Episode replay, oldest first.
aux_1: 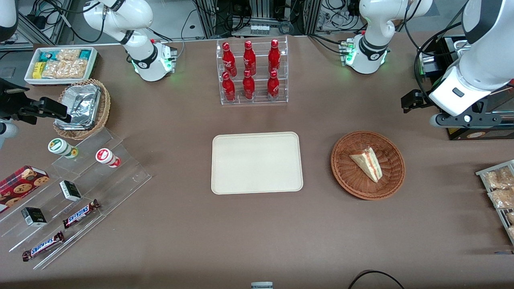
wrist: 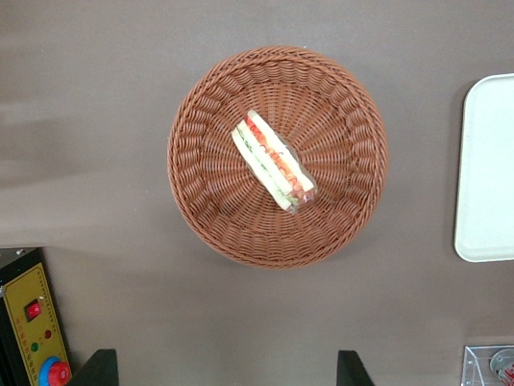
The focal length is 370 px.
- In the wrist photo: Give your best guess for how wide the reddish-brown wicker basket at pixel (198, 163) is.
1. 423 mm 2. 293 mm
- 2. 293 mm
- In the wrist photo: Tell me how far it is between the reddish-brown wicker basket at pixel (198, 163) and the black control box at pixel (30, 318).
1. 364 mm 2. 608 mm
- 1. 364 mm
